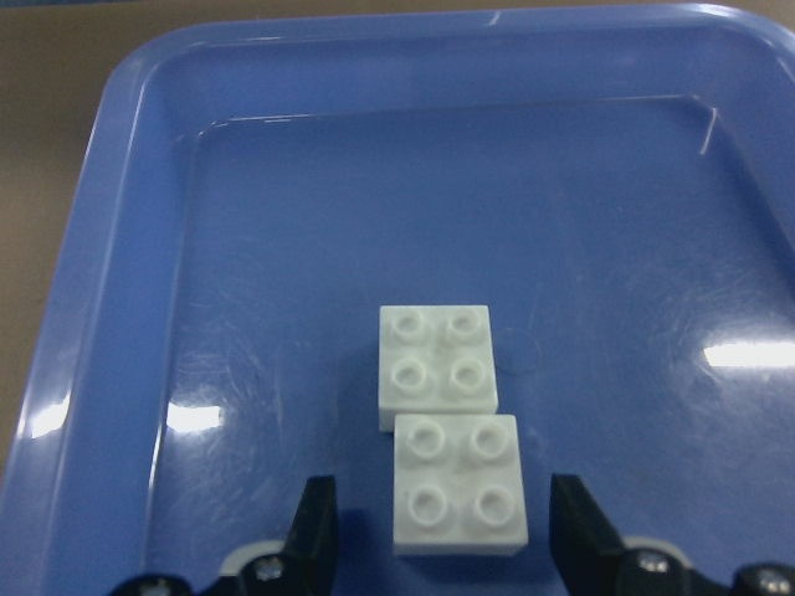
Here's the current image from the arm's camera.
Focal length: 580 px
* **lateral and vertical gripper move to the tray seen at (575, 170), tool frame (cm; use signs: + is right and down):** [5.7, -10.0]
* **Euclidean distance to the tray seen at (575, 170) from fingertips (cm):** 13.8
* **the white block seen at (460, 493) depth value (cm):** 14.2
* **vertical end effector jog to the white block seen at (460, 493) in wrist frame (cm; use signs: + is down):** -1.2
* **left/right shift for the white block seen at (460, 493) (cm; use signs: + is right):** 0.3
